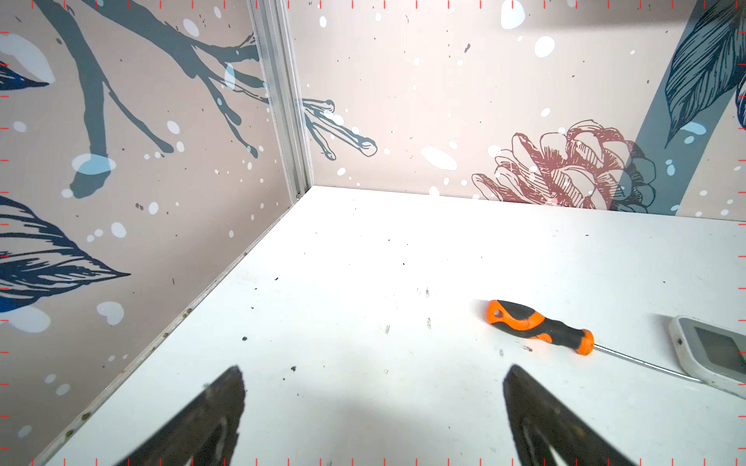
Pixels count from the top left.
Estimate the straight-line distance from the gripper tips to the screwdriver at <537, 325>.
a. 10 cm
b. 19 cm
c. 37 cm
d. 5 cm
b
